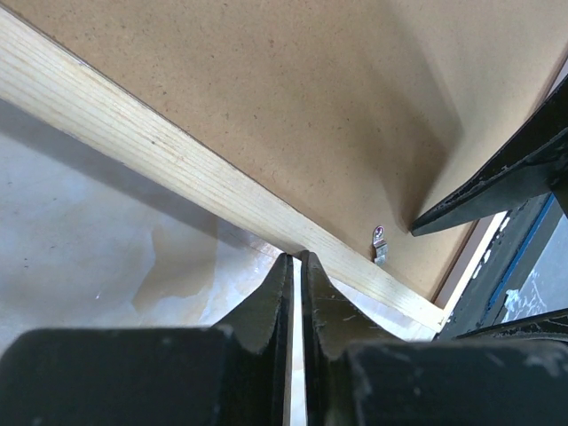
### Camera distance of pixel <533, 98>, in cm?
The camera is 25.6 centimeters from pixel <533, 98>.

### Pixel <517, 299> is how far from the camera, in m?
It's about 0.398 meters away.

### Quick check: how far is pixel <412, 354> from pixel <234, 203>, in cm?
I get 10.0 centimeters.

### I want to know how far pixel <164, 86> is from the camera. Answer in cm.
It's roughly 11.2 centimeters from the lens.

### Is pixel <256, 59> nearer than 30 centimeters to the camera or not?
yes

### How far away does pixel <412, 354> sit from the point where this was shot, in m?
Depth: 0.031 meters.

